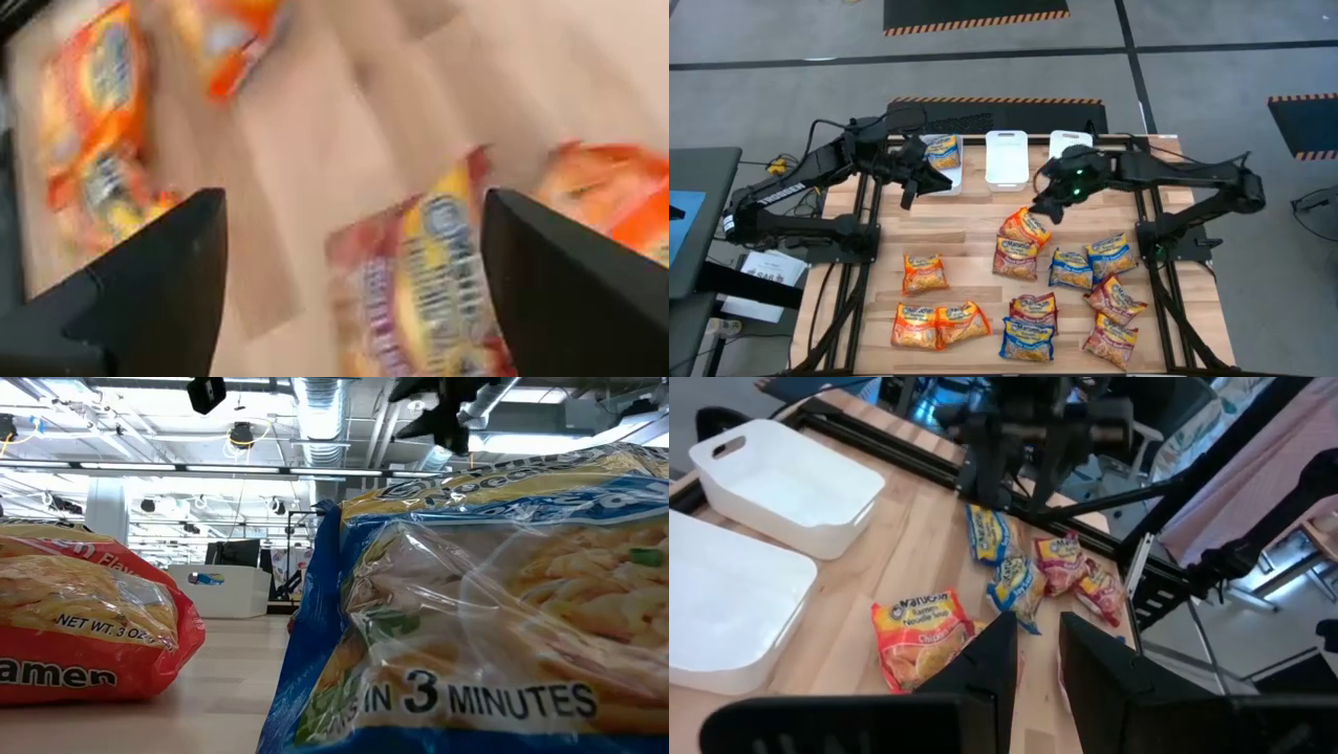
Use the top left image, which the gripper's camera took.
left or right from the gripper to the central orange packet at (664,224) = right
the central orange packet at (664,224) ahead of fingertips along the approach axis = 5 in
